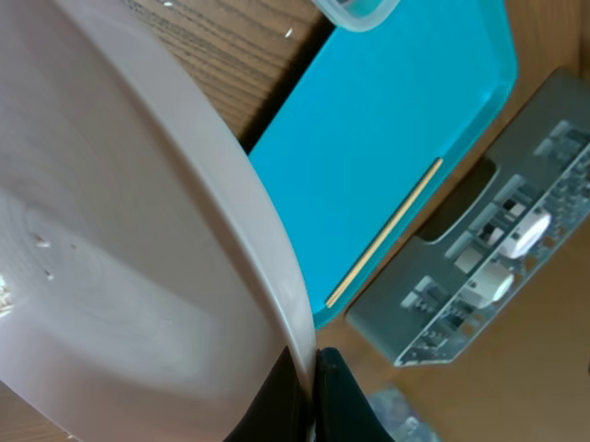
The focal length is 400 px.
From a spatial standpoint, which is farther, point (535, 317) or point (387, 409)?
point (387, 409)

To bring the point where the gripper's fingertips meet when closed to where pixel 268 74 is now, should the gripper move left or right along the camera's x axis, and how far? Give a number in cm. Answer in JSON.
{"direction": "left", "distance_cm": 2.1}

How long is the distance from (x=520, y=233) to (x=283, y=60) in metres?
0.555

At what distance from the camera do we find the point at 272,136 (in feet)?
0.996

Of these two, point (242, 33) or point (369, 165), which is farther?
point (369, 165)

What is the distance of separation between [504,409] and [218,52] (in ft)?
3.716

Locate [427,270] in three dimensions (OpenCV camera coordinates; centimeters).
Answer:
(19.4, 7.3, 57.8)

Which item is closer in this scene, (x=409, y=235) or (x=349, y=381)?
(x=349, y=381)

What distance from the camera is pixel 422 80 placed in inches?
14.86

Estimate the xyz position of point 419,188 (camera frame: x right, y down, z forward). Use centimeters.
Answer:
(15.9, -4.1, 50.2)

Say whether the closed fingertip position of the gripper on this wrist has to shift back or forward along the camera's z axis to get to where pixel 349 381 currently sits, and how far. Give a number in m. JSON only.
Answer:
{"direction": "back", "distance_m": 0.022}

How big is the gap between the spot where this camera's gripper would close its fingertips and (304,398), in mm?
24

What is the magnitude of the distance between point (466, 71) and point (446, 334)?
1.680 ft

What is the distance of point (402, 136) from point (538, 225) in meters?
0.403

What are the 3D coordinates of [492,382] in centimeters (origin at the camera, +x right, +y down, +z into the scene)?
(52.2, 42.8, 102.8)

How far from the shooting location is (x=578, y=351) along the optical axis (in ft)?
3.090

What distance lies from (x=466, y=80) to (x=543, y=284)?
0.803m

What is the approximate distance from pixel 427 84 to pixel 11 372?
1.252 ft

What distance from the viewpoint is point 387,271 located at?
602 millimetres

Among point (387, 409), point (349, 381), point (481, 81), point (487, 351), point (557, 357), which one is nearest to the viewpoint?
point (349, 381)

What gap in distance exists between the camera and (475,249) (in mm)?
559

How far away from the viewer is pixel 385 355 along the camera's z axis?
0.582m

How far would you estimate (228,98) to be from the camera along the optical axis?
264 mm

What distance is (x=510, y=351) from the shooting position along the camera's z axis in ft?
3.333

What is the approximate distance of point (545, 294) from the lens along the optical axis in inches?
39.21

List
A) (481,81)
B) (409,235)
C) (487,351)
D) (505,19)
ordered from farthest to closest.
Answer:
(487,351) → (409,235) → (481,81) → (505,19)

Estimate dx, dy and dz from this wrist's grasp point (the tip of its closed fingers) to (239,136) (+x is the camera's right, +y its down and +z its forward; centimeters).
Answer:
(-4.3, -9.4, 19.4)
